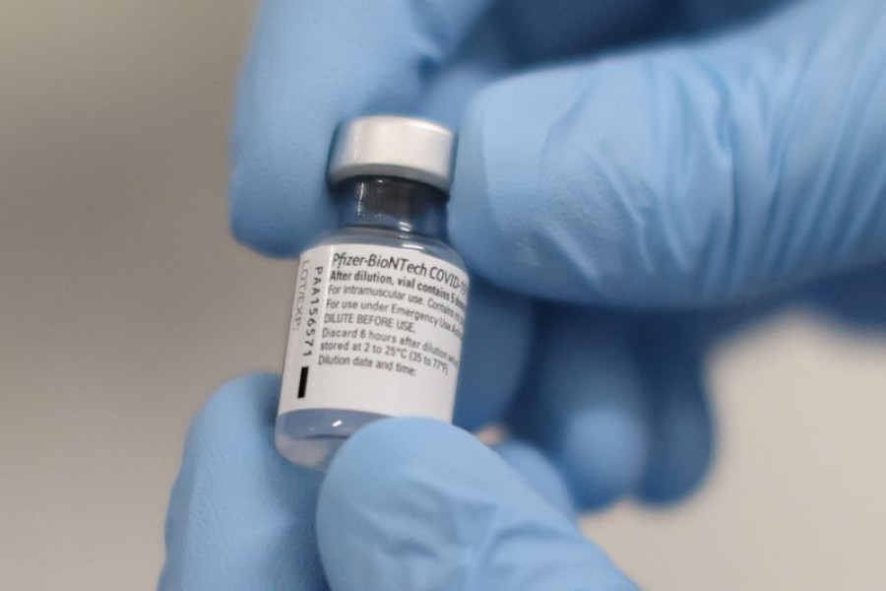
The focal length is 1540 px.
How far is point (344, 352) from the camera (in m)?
0.153
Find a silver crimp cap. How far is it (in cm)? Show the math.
Location: (393, 150)
Edge pixels: (332, 148), (452, 153)
Size in the image = sqrt((452 - 332)**2 + (153 - 148)**2) = 120 px
Physical size ~ 1.3 cm
Distance from the camera = focal length * physical size / size in the image = 1540 * 1.3 / 120 = 16.7 cm
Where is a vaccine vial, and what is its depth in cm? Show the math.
Location: (375, 294)
Edge pixels: (322, 468), (413, 119)
Size in the image = sqrt((413 - 322)**2 + (468 - 119)**2) = 361 px
Physical size ~ 3.7 cm
Distance from the camera = focal length * physical size / size in the image = 1540 * 3.7 / 361 = 15.8 cm
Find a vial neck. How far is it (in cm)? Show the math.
Location: (393, 206)
Edge pixels: (337, 197), (445, 214)
Size in the image = sqrt((445 - 337)**2 + (214 - 197)**2) = 109 px
Physical size ~ 1.2 cm
Distance from the camera = focal length * physical size / size in the image = 1540 * 1.2 / 109 = 17.0 cm
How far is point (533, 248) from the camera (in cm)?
16.4
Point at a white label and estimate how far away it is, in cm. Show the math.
Location: (375, 331)
Edge pixels: (286, 357), (464, 307)
Size in the image = sqrt((464 - 286)**2 + (357 - 307)**2) = 185 px
Physical size ~ 1.8 cm
Distance from the camera = focal length * physical size / size in the image = 1540 * 1.8 / 185 = 15.0 cm
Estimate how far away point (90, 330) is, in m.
0.244
